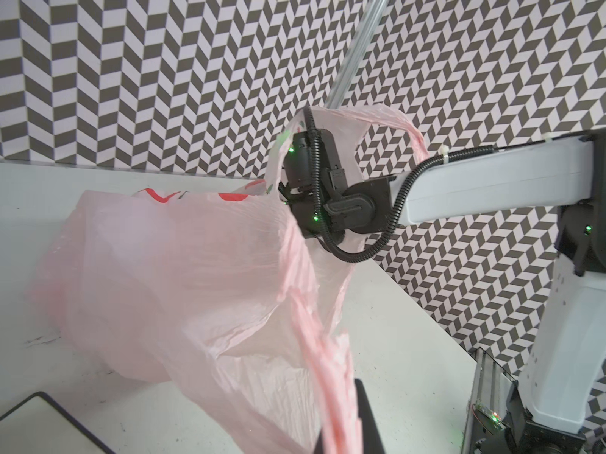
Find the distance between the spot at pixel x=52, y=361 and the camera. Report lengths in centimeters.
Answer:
25 centimeters from the camera.
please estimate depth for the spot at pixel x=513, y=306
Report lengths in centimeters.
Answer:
Roughly 55 centimeters from the viewpoint.
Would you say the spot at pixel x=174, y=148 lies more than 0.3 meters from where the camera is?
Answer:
Yes
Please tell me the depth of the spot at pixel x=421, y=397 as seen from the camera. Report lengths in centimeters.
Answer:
About 40 centimeters from the camera.
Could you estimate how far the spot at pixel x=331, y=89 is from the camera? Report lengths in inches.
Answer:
Roughly 29 inches from the viewpoint.
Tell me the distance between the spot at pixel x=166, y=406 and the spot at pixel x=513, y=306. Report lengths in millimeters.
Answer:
Approximately 714 millimeters.
